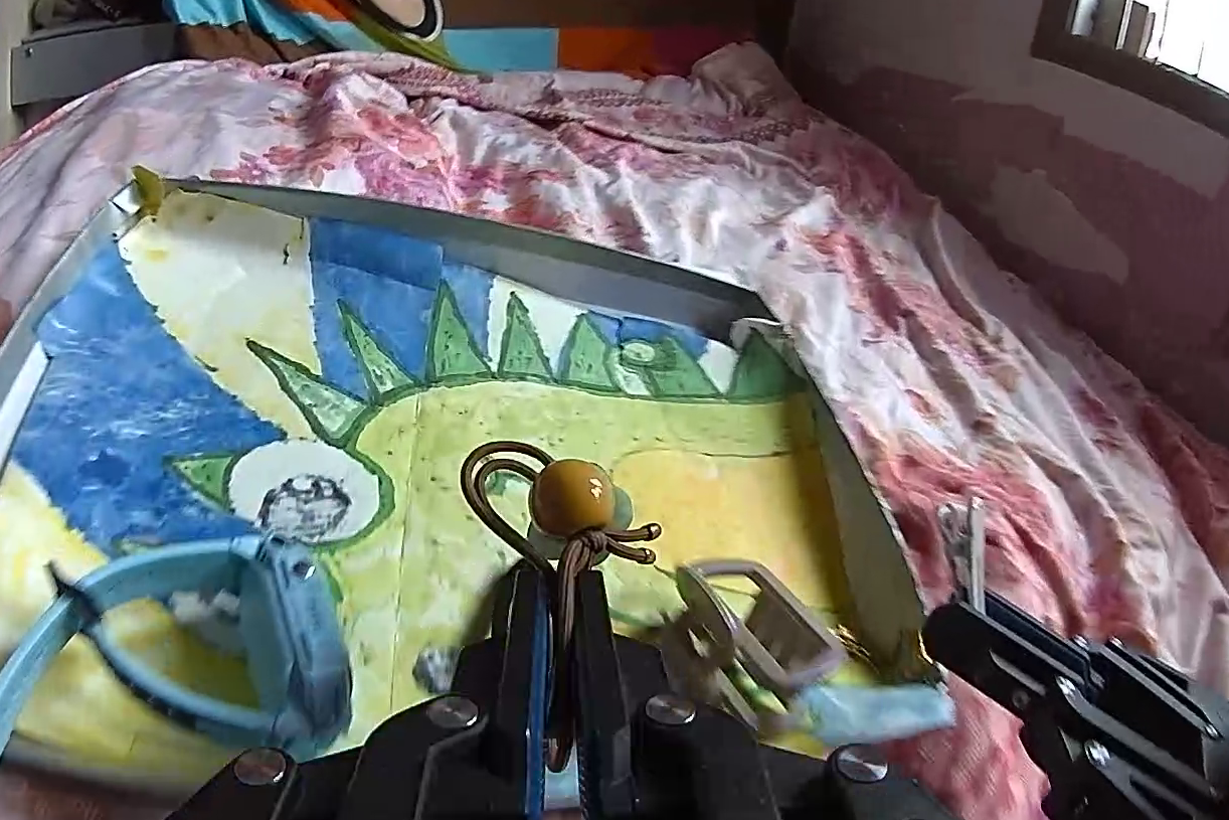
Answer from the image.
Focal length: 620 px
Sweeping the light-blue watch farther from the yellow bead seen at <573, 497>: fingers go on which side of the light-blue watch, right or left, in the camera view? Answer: right
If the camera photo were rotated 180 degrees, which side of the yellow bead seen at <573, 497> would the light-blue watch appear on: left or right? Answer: right
